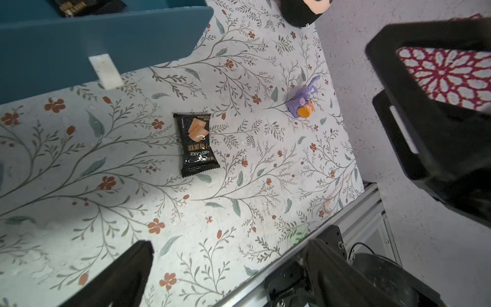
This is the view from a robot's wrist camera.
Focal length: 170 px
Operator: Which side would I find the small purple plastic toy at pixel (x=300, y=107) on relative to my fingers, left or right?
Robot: That's right.
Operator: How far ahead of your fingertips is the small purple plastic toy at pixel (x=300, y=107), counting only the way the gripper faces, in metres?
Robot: Around 0.278 m forward.
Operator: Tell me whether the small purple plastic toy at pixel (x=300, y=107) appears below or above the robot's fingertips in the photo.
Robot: The small purple plastic toy at pixel (x=300, y=107) appears above the robot's fingertips in the photo.
